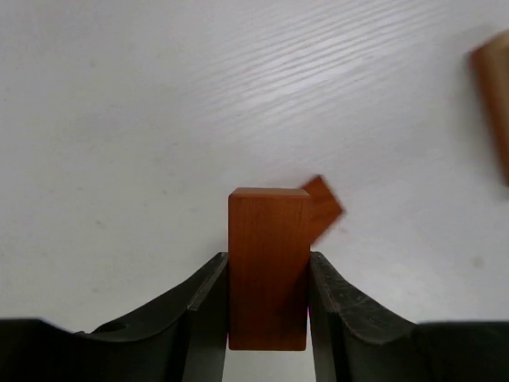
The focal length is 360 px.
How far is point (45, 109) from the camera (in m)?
0.205
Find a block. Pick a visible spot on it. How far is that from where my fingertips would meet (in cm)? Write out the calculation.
Where the fingertips would meet: pixel (268, 258), depth: about 14.9 cm
Block: pixel (327, 209), depth: about 21.2 cm
Ahead = object depth - fingertip depth = 21.2 - 14.9 = 6.3 cm
Right of the fingertips: about 3.3 cm
Down from the fingertips: about -2.2 cm
Straight-line distance = sqrt(ahead^2 + right^2 + down^2) = sqrt(6.3^2 + 3.3^2 + (-2.2)^2) = 7.4 cm
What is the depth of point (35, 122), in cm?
20.5
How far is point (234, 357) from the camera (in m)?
0.224
